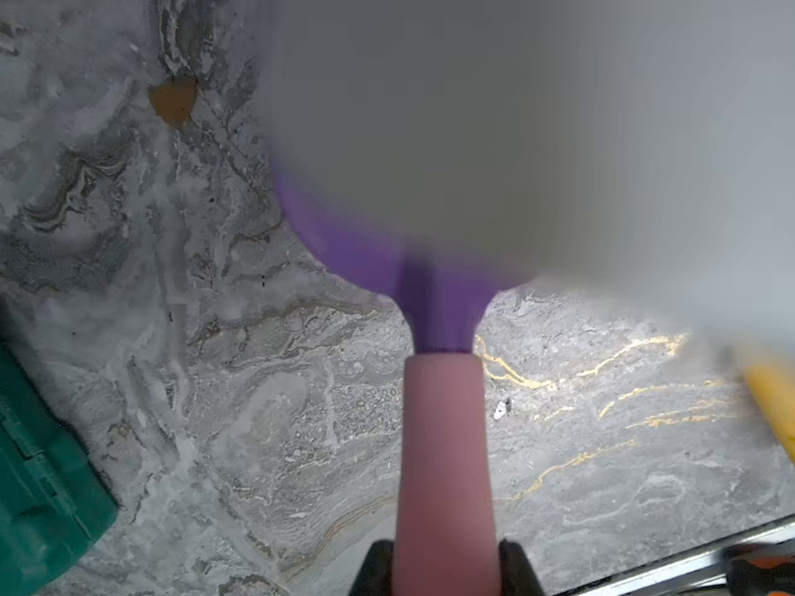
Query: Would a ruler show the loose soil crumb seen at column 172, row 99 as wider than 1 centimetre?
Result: Yes.
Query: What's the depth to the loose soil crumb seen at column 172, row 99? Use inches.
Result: About 7.7 inches.
